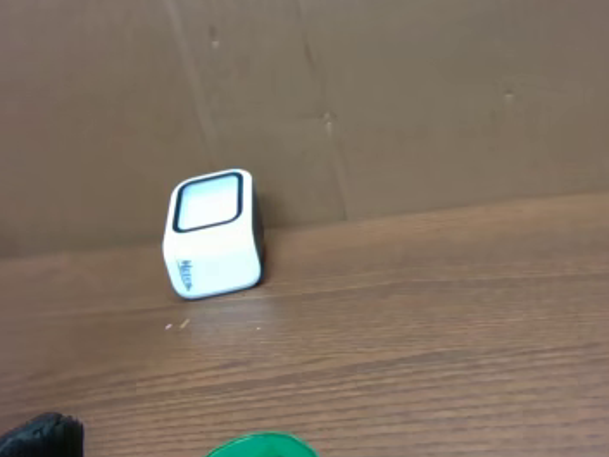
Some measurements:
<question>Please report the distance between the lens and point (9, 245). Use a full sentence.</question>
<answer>Along the camera's viewing axis, point (9, 245) is 0.844 m out.</answer>
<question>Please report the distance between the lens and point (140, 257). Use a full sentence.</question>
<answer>Along the camera's viewing axis, point (140, 257) is 0.703 m out.</answer>
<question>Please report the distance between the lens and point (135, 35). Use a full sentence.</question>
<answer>Along the camera's viewing axis, point (135, 35) is 0.633 m out.</answer>
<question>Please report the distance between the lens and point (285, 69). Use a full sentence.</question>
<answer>Along the camera's viewing axis, point (285, 69) is 0.602 m out.</answer>
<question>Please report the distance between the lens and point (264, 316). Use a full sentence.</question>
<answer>Along the camera's viewing axis, point (264, 316) is 0.503 m out.</answer>
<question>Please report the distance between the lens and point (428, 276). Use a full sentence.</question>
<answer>Along the camera's viewing axis, point (428, 276) is 0.495 m out.</answer>
